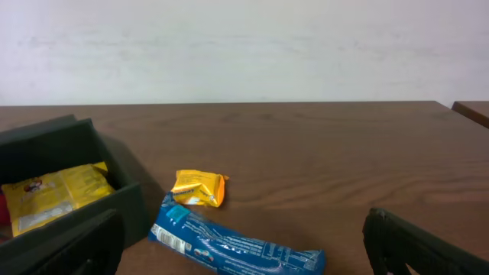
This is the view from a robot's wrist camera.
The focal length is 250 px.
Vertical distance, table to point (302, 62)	9.5 cm
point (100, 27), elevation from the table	17.0 cm
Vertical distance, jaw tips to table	16.4 cm
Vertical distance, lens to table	24.2 cm
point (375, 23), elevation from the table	17.7 cm
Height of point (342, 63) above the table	9.0 cm
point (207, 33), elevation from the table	15.7 cm
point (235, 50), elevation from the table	12.0 cm
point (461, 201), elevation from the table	0.0 cm
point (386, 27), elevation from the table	16.9 cm
